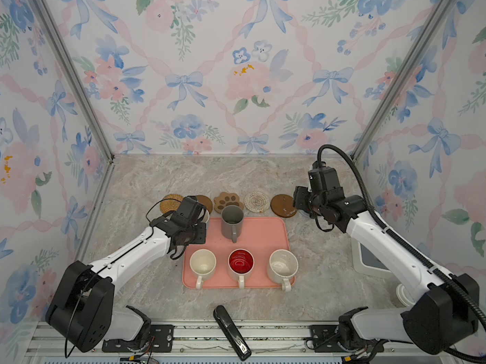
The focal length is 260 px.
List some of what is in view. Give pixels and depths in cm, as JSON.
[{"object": "scratched round wooden coaster", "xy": [283, 205], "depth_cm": 105.0}, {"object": "cork paw print coaster", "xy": [221, 201], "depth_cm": 106.3}, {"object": "grey mug", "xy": [232, 216], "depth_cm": 90.9}, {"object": "white grey tissue box", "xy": [362, 258], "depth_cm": 85.2}, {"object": "aluminium rail base", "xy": [174, 343], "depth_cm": 75.6}, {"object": "red interior mug", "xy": [241, 261], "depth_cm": 88.3}]
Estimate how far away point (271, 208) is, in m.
1.044
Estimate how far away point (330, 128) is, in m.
1.151
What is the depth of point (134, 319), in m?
0.632
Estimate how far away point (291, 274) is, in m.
0.782
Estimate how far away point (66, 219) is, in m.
0.923
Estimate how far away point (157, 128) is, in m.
1.143
